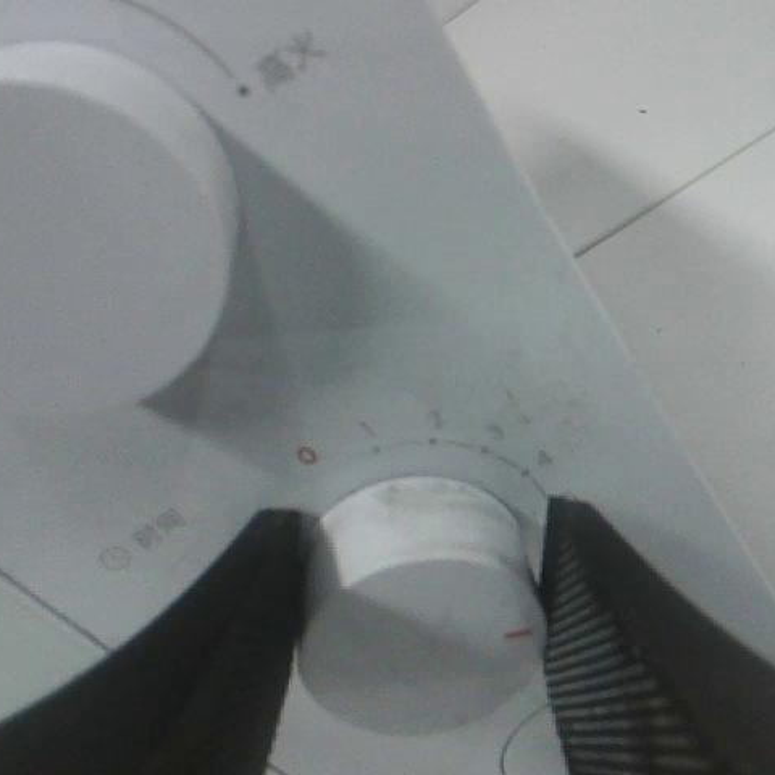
the round button located at <70, 189> lateral offset from jaws:
left by 35mm
the round button located at <70, 189> depth estimate:
81mm
vertical error from the gripper axis to the round button located at <70, 189>, wrist view:
up by 59mm
